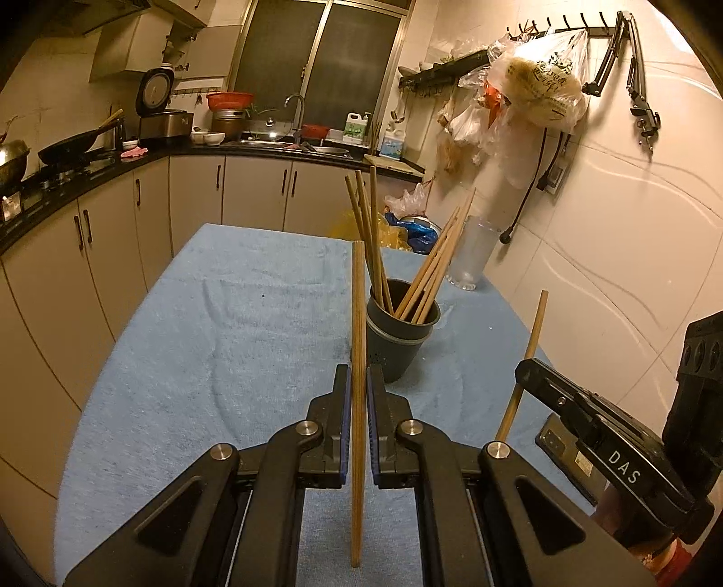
Please tell me the depth of the blue cloth seen at (235,325) as seen from the camera.
[a] 336 mm
[b] 509 mm
Answer: [a]
distance camera the dark round holder seen at (400,337)
[a] 278 mm
[b] 159 mm
Answer: [a]
How far off is the point at (187,107) from whoever took this picture?
[a] 1287 mm
[b] 1952 mm
Answer: [a]
Could you estimate how far the point at (219,298) is from the camera?
[a] 600 mm
[b] 368 mm
Answer: [b]
How far back from the lens is the point at (535,266)?
[a] 440 mm
[b] 647 mm
[c] 299 mm
Answer: [b]
Between the point at (449,384) and the point at (194,204), what's closest to the camera?
[a] the point at (194,204)
[b] the point at (449,384)
Answer: [b]
